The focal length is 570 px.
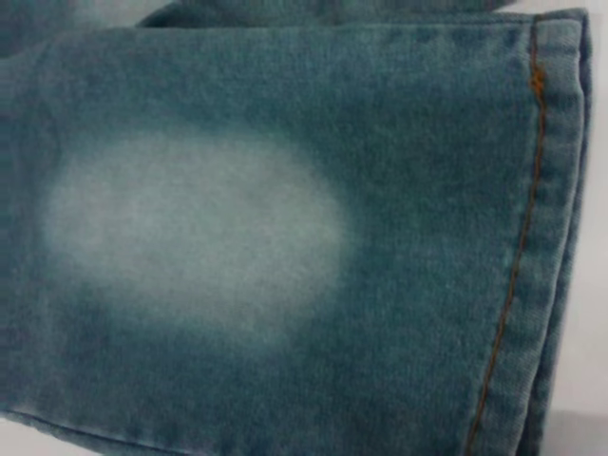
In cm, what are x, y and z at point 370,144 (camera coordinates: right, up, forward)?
(2.4, 3.4, 23.2)

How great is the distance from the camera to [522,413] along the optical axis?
0.625 ft

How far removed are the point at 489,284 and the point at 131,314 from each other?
0.558ft

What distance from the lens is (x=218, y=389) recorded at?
0.251 metres

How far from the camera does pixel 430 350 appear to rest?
0.209m

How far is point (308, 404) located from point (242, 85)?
136mm

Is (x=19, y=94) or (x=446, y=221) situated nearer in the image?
(x=446, y=221)

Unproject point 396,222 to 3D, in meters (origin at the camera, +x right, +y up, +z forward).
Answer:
(0.033, 0.003, 0.223)

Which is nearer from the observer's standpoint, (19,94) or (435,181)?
(435,181)

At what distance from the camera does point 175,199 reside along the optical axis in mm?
278

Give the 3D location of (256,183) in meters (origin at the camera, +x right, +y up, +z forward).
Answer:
(-0.024, 0.020, 0.257)

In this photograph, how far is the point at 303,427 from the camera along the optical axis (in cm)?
22.8

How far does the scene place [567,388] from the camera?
0.621 ft

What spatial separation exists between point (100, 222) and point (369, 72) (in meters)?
0.163

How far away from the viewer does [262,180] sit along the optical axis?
0.255 meters

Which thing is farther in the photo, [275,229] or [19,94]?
[19,94]

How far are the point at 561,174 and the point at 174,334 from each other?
177 mm

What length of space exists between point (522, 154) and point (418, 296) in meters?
0.063

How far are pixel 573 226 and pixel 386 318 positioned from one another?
73mm

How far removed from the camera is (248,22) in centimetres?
26.7

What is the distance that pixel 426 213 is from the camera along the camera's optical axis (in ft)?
0.714
